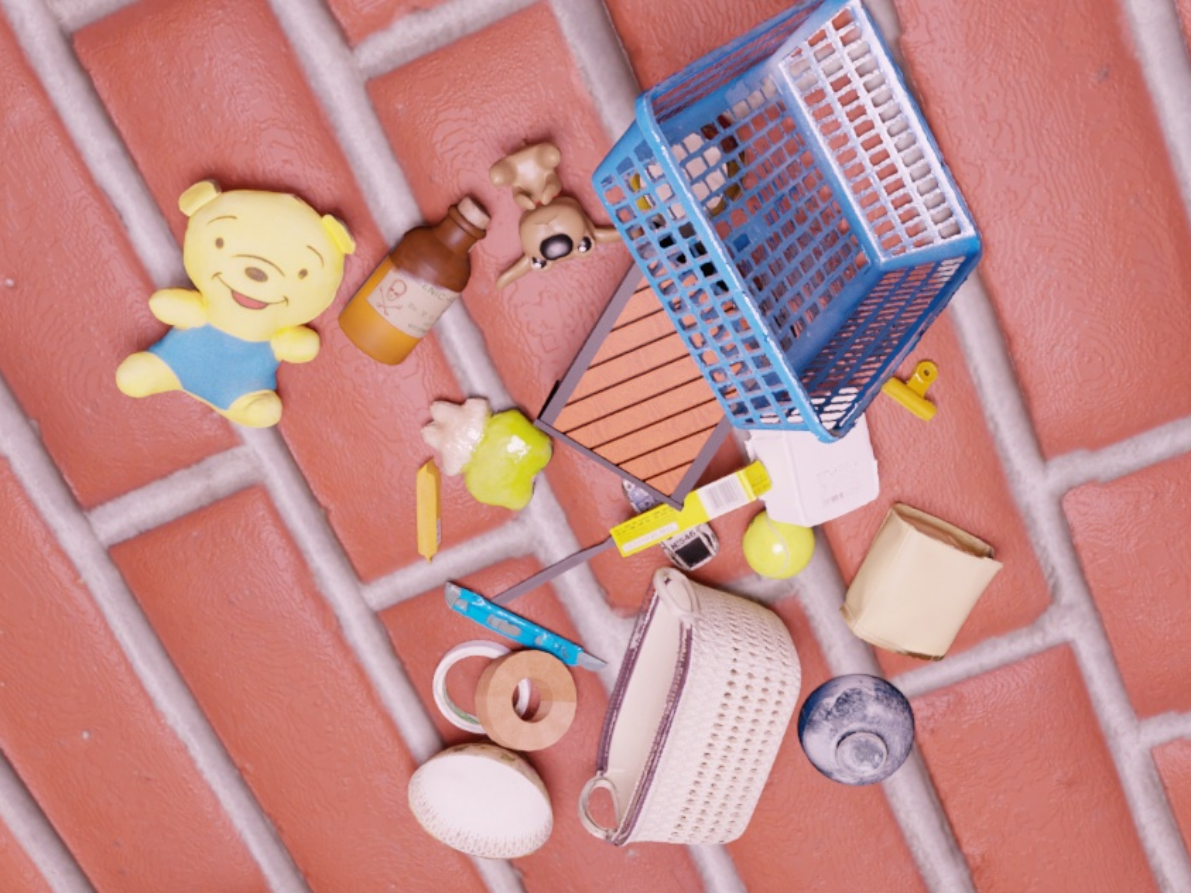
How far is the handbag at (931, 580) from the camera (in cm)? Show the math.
Opposite edges: (951, 523), (884, 649)
Real size ~ 13.0 cm
Size in pixels = sqrt((951 - 884)**2 + (649 - 523)**2) = 143 px
Focal length ~ 1300 px
Depth = focal length * real size / size in pixels = 1300 * 13.0 / 143 = 118.2 cm
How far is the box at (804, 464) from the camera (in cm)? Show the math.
Opposite edges: (761, 496), (879, 479)
Real size ~ 10.5 cm
Size in pixels = sqrt((879 - 761)**2 + (496 - 479)**2) = 119 px
Depth = focal length * real size / size in pixels = 1300 * 10.5 / 119 = 114.7 cm
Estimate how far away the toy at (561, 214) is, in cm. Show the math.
Opposite edges: (496, 284), (620, 237)
Real size ~ 11.0 cm
Size in pixels = sqrt((620 - 496)**2 + (284 - 237)**2) = 133 px
Depth = focal length * real size / size in pixels = 1300 * 11.0 / 133 = 107.5 cm
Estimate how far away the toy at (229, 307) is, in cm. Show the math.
Opposite edges: (293, 194), (213, 410)
Real size ~ 19.8 cm
Size in pixels = sqrt((293 - 213)**2 + (410 - 194)**2) = 230 px
Depth = focal length * real size / size in pixels = 1300 * 19.8 / 230 = 111.9 cm
